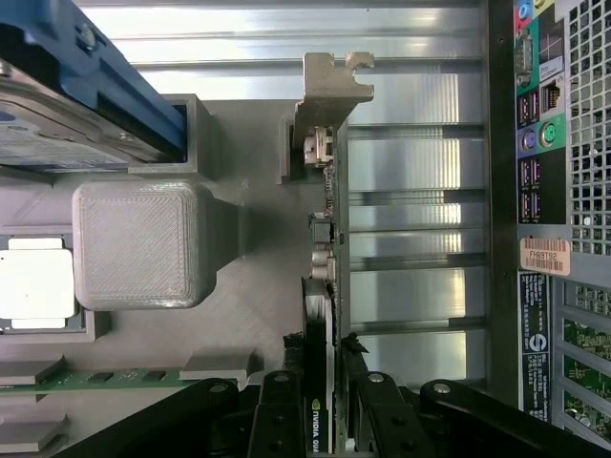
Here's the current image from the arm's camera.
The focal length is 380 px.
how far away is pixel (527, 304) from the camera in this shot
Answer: 21.5 cm.
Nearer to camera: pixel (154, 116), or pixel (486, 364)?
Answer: Pixel (154, 116).
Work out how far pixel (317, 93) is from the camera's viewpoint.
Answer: 10.5 cm.
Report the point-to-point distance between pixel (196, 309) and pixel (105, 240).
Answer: 15.1 cm.
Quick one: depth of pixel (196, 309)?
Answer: 22.1 cm.
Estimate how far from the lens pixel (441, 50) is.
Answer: 22.6 cm.
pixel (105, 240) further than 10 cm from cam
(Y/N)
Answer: N.
